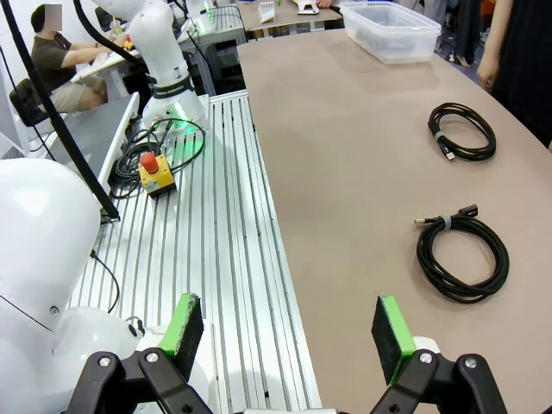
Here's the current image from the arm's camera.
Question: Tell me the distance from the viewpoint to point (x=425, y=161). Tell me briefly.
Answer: Maybe 48.9 centimeters.

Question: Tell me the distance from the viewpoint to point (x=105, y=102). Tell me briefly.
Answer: Maybe 217.2 centimeters.

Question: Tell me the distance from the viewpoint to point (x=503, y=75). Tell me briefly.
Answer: Maybe 66.6 centimeters.

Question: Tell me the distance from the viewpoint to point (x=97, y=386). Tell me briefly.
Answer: Maybe 7.2 centimeters.

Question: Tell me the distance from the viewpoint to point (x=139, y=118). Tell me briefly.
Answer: Maybe 102.2 centimeters.

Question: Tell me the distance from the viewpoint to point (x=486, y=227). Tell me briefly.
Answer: Maybe 37.3 centimeters.

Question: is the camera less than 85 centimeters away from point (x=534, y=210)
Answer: Yes

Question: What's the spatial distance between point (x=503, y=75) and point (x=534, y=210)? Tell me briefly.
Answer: They're about 53.8 centimeters apart.

